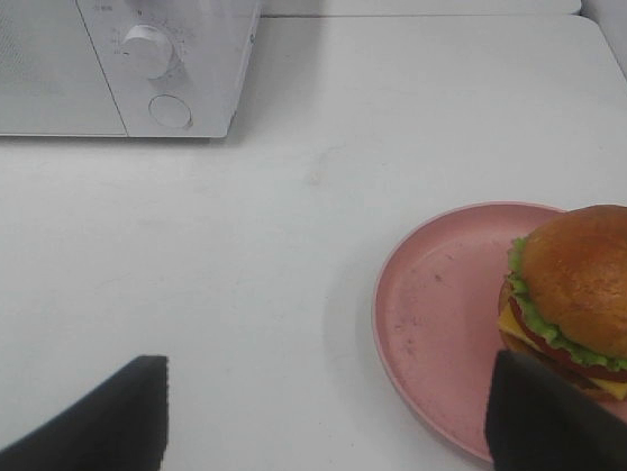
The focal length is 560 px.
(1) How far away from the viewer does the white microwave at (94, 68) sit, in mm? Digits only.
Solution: 467
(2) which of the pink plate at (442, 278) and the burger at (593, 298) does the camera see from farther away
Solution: pink plate
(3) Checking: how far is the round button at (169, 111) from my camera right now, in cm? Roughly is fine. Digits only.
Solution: 50
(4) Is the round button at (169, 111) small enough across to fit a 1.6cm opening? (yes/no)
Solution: no
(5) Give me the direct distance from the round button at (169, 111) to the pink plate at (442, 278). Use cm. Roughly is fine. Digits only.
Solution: 28
